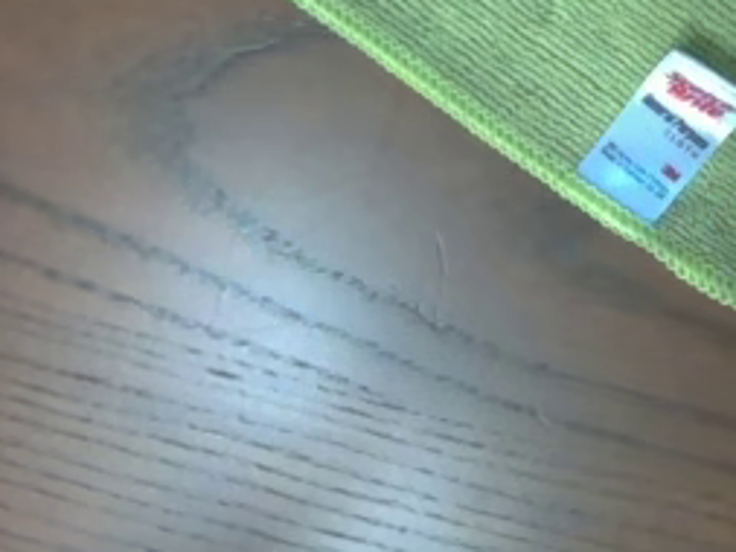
Depth of pixel (237, 518) from the viewer? (in inches) Return JSON. -> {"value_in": 10.1}
Estimate the camera's range to pixel (359, 79). (in inches) Return JSON. -> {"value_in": 8.6}
how far away is pixel (376, 262) from pixel (237, 518)
(in inches) Return JSON. -> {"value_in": 3.2}
what is distance of pixel (190, 466) to the camera
(in inches) Return JSON. -> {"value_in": 10.1}
At what distance from the camera does pixel (10, 210) appear? (in inches) Return JSON. -> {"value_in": 9.9}
Quick one: depth of pixel (362, 352)? (in inches) Return JSON. -> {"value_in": 9.2}
Depth of pixel (376, 262) from the viewer? (in inches) Return JSON. -> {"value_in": 9.0}
